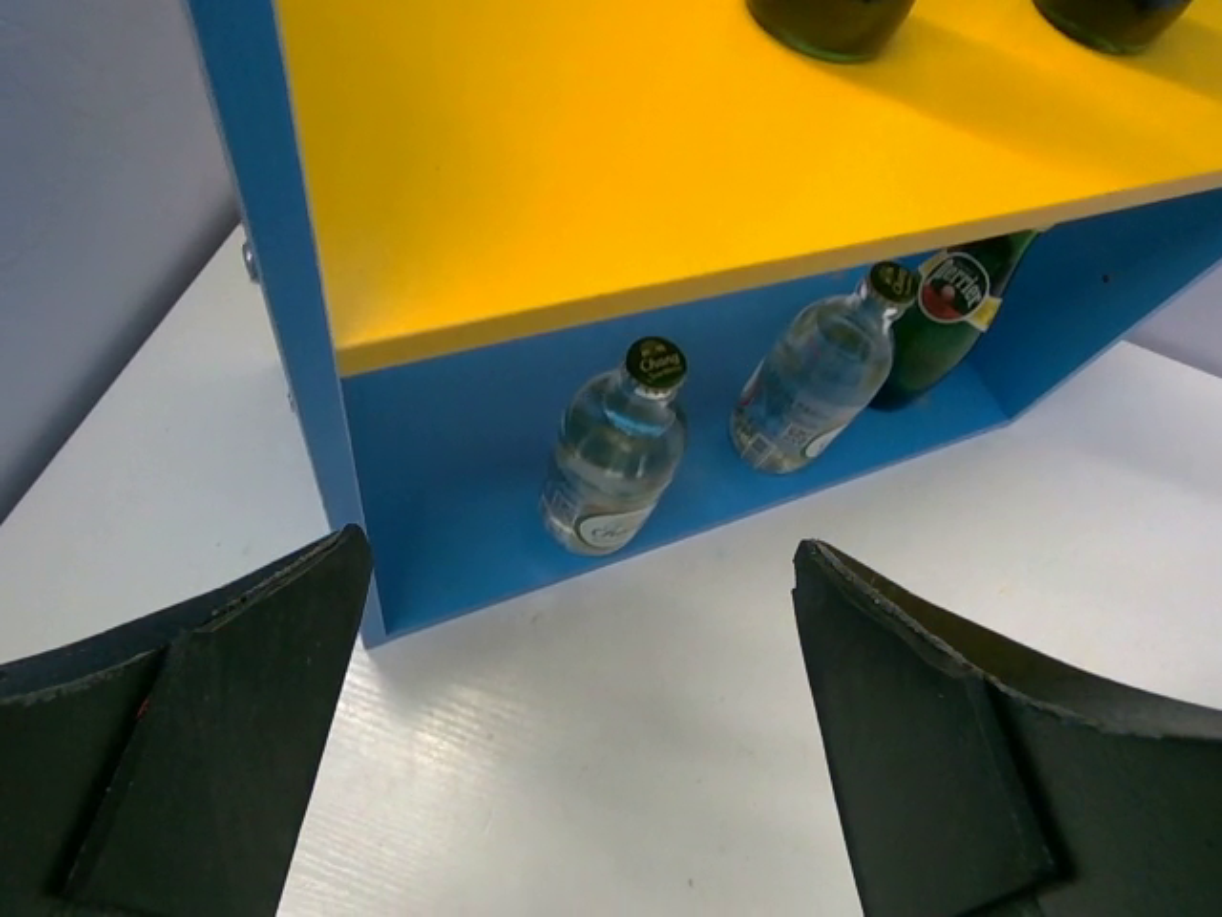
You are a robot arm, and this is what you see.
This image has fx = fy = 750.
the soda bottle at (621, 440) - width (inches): 2.4
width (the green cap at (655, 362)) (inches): 1.0
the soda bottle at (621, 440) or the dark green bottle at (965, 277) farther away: dark green bottle
